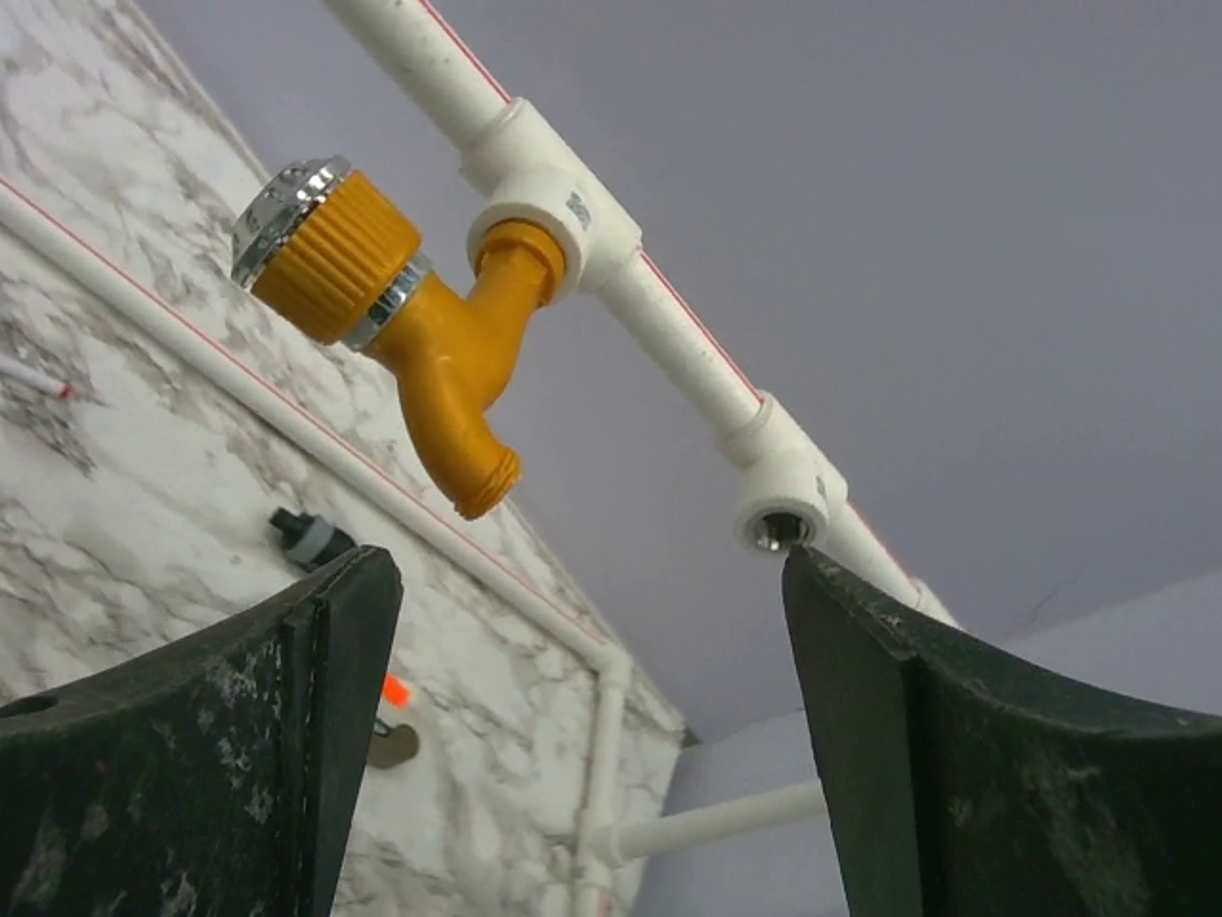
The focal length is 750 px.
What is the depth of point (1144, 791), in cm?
4.8
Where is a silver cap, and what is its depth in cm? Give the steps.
Position in the image: (308, 182)
Opposite edges: (233, 264), (325, 159)
Span in the image = sqrt((325 - 233)^2 + (264 - 159)^2) = 140 px
Physical span ≈ 3.1 cm
Distance = focal length * physical span / span in the image = 750 * 3.1 / 140 = 16.6 cm
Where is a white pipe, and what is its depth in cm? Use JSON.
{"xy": [783, 807], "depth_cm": 53.8}
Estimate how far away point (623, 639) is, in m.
0.843
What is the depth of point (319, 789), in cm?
10.9
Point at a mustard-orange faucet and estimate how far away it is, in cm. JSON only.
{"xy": [325, 249], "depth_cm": 16.1}
